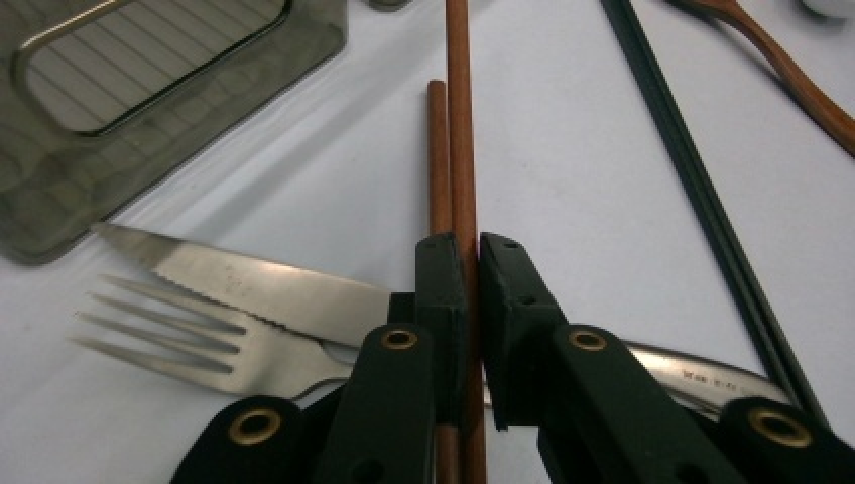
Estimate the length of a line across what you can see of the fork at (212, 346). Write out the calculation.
Actual size ≈ 2.3 cm
Edge pixels: (202, 383), (224, 308)
Size in pixels = √((224 - 202)² + (383 - 308)²) = 78 px
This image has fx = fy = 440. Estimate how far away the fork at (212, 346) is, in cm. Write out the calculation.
Depth = focal length · actual size / size in pixels = 440 · 2.3 / 78 = 13.0 cm
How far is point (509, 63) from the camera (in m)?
0.209
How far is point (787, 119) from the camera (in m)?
0.217
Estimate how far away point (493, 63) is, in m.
0.207
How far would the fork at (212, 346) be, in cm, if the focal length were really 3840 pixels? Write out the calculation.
Depth = focal length · actual size / size in pixels = 3840 · 2.3 / 78 = 113.2 cm
